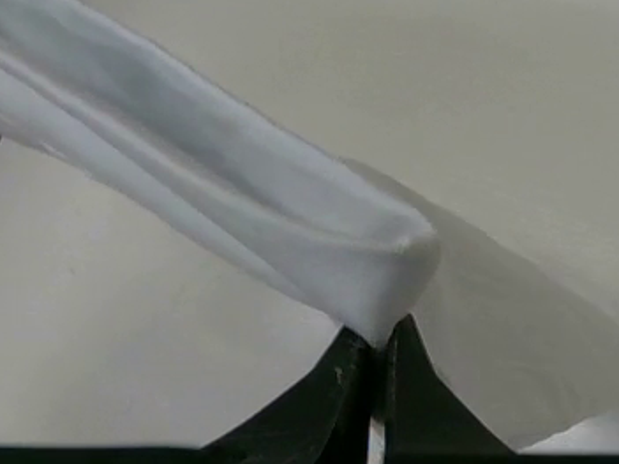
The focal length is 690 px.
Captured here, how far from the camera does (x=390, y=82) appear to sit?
0.568 meters

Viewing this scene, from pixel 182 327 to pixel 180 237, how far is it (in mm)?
81

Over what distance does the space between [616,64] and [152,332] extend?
43.0 cm

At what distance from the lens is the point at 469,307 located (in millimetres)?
479

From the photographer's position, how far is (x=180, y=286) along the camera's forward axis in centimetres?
60.9

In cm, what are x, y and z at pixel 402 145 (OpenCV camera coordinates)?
(7.4, -6.8, 54.5)

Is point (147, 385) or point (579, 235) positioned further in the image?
point (147, 385)

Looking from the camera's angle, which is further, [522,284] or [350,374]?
[522,284]

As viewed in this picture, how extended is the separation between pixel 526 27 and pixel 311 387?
0.489 m

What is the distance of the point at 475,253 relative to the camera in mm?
491

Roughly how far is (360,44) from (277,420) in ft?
1.770

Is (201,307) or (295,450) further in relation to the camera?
(201,307)

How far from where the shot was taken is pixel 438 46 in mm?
557

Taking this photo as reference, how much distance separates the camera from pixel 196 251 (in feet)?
2.009

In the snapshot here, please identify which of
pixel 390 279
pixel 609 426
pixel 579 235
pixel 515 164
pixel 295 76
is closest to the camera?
pixel 390 279

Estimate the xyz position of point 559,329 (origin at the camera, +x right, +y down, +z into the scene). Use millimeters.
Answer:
(168, 65, 448)

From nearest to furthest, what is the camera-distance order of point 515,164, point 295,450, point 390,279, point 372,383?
point 295,450, point 372,383, point 390,279, point 515,164

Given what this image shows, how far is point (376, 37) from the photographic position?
23.17 inches

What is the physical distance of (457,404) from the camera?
0.306 ft

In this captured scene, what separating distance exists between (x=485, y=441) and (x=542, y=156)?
0.442 meters

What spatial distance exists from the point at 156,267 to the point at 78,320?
91mm

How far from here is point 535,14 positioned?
1.717 feet

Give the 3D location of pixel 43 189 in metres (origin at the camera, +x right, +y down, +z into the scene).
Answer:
(-0.260, -0.042, 0.727)
